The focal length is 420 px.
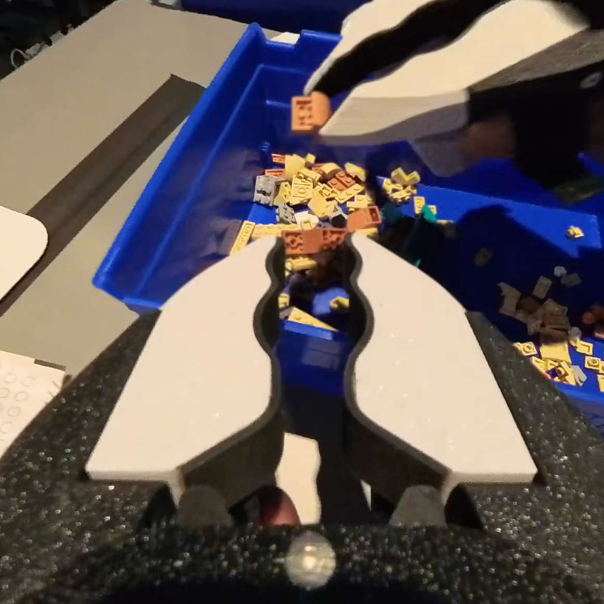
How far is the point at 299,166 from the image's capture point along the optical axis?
0.329 m

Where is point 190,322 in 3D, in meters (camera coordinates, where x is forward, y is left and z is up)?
(0.092, 0.024, -0.004)

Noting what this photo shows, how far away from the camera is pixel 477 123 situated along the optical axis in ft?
0.489

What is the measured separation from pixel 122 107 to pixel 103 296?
0.204 meters

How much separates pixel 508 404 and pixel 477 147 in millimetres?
122

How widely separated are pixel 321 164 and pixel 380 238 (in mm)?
84

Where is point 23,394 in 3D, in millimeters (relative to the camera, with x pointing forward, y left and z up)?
(240, 151, -49)

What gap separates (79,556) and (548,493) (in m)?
0.063

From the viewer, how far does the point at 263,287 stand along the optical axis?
0.101 m

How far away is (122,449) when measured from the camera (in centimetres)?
6.8

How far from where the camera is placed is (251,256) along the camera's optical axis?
11.3 cm

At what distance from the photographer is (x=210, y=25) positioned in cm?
45.3

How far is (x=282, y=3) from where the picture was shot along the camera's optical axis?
438mm

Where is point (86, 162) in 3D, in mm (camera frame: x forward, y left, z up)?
(345, 177, 118)

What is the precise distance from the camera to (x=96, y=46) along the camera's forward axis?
430 mm

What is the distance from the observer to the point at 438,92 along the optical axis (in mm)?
135
